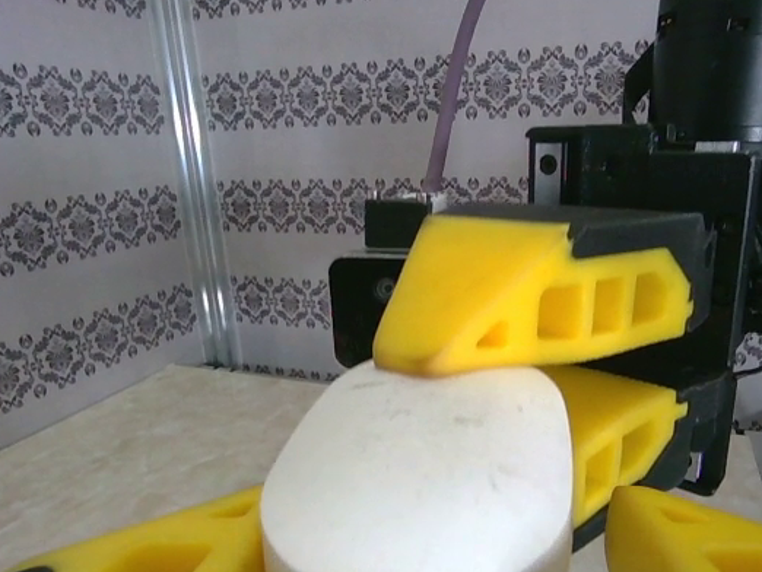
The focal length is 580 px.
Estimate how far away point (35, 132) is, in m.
0.584
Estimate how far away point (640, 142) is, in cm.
14.3
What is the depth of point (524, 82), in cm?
61.0
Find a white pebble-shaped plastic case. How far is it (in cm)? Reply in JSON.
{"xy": [419, 531], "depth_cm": 6.2}
